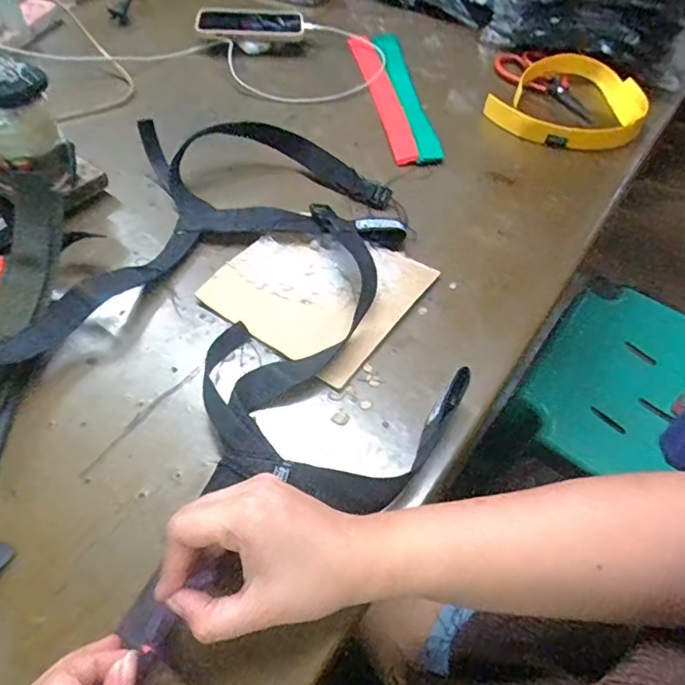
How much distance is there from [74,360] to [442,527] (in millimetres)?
303

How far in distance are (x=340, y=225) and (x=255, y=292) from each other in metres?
0.099

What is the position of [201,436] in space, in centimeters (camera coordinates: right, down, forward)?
(-10.0, 6.7, 36.3)

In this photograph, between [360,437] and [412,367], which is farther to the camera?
[412,367]

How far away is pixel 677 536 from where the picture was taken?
0.914 ft

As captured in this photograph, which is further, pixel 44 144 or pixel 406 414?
pixel 44 144

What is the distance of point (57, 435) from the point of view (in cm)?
35.9

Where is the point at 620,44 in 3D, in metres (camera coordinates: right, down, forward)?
(0.387, -0.415, 0.711)

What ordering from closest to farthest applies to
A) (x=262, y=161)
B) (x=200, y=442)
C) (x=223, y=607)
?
(x=223, y=607)
(x=200, y=442)
(x=262, y=161)

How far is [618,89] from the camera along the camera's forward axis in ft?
2.239

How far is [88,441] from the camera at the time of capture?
14.05 inches

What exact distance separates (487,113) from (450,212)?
195mm

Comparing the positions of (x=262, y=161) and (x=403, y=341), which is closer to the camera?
(x=403, y=341)

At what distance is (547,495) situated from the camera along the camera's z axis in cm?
31.0

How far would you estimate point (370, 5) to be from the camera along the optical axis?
0.899m

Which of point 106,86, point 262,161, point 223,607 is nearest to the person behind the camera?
point 223,607

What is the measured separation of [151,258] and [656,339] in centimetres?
76.4

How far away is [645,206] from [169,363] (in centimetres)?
191.9

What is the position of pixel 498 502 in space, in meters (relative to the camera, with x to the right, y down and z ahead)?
(0.094, 0.097, 0.309)

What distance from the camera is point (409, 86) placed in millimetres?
665

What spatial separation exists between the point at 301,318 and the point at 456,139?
462 millimetres

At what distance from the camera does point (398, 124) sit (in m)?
0.613

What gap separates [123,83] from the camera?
26.10 inches
